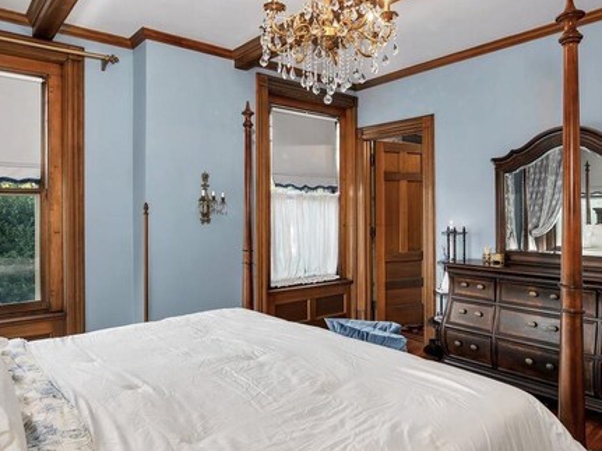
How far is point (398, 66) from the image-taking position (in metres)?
4.29

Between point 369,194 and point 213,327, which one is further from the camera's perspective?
point 369,194

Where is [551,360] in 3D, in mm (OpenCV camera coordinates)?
(1624, 879, 3006)

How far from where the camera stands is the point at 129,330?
236 cm

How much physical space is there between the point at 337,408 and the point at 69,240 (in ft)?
8.65

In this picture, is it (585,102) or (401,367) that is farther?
(585,102)

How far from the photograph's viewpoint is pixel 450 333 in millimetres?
3584

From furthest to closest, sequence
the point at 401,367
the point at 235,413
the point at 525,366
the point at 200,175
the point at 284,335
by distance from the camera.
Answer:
the point at 200,175 > the point at 525,366 > the point at 284,335 > the point at 401,367 > the point at 235,413

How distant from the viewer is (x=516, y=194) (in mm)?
3626

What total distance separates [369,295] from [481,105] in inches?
85.1

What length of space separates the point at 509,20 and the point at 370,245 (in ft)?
7.93

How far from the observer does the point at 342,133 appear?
4.87m

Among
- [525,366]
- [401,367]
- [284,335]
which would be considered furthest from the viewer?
[525,366]

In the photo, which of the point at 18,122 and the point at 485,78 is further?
the point at 485,78

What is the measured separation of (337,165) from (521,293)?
2298mm

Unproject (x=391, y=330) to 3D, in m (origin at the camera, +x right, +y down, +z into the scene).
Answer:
(0.56, 0.65, 2.86)

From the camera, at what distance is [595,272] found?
3.08 meters

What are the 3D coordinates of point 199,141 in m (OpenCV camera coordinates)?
(-0.83, -0.69, 3.74)

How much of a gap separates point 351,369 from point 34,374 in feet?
3.89

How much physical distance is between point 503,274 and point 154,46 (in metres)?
3.08

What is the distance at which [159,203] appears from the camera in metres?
3.52

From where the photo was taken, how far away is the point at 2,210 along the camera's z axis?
3.18 metres

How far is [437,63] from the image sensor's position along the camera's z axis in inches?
162
